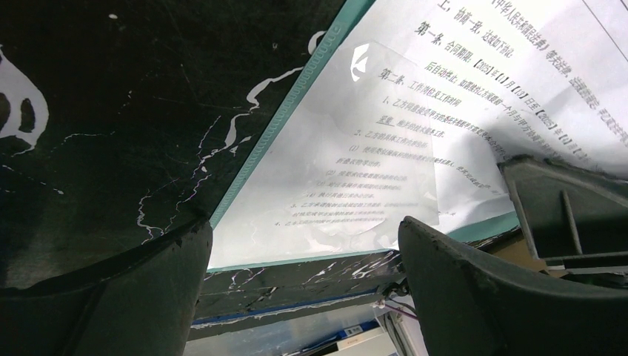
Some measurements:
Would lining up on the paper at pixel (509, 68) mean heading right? yep
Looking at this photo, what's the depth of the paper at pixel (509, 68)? 0.133 meters
